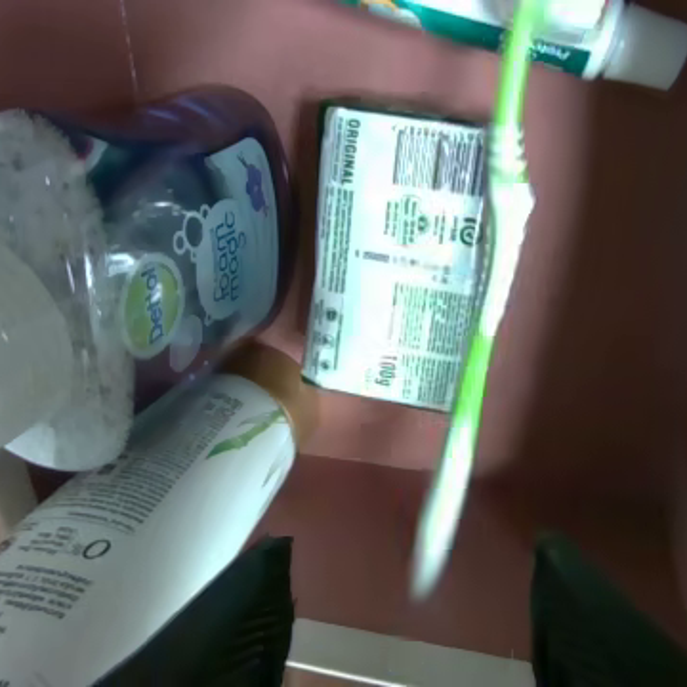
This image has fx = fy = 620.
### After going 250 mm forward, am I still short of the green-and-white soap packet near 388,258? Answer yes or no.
No.

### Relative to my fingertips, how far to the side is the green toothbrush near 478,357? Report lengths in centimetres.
Right: 2.5 cm.

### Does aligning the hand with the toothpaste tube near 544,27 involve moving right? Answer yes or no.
Yes.

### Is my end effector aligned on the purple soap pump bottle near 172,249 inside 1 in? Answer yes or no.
No.

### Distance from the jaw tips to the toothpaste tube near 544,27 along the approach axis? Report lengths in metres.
0.100 m.

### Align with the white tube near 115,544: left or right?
Left.

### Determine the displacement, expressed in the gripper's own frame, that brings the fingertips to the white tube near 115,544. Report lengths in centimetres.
Left: 6.4 cm / down: 3.2 cm / forward: 3.6 cm.

